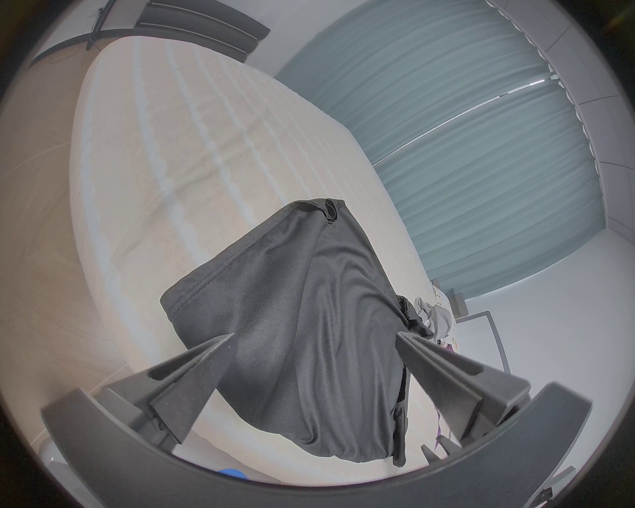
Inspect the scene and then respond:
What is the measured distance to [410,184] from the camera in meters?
1.368

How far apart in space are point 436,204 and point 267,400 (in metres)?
1.742

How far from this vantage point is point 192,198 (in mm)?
146

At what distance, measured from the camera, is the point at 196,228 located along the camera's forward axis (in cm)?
14.2

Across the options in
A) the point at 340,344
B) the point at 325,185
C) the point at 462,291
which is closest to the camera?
the point at 340,344

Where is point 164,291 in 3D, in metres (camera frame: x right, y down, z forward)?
(-0.118, 0.029, 0.104)

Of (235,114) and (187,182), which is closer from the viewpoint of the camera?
(187,182)

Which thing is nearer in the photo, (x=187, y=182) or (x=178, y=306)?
(x=178, y=306)

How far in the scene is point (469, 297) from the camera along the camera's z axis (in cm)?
144.2

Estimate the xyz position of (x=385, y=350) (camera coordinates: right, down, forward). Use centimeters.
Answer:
(14.2, 19.9, 31.1)

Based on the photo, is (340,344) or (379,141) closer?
(340,344)

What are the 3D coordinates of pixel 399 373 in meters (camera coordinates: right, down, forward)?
(0.186, 0.270, 0.316)

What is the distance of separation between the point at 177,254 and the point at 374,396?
348 millimetres

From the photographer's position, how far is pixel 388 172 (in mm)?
1419

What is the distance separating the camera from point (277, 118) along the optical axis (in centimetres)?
33.9

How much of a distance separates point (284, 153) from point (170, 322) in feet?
1.057

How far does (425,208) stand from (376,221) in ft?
3.772

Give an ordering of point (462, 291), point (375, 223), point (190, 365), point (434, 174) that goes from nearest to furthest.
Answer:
point (190, 365) < point (375, 223) < point (434, 174) < point (462, 291)

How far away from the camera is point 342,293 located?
269 mm

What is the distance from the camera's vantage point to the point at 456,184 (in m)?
1.168

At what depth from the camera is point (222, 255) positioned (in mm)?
149

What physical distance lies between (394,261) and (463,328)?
4.417 feet

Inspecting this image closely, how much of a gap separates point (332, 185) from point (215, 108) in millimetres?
301
